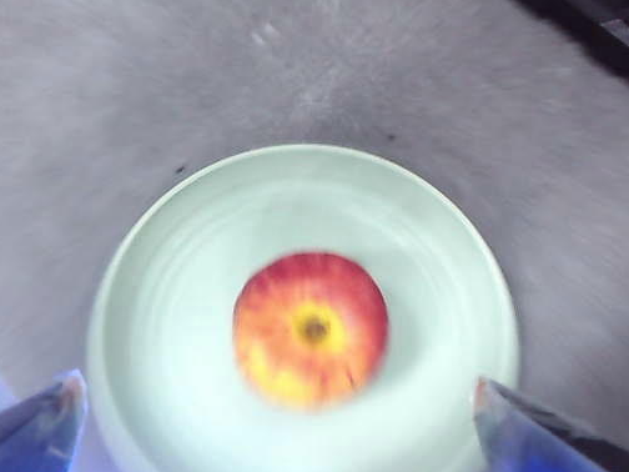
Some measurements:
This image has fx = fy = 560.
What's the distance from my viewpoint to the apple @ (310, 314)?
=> 0.222 metres.
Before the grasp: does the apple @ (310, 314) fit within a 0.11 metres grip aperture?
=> Yes.
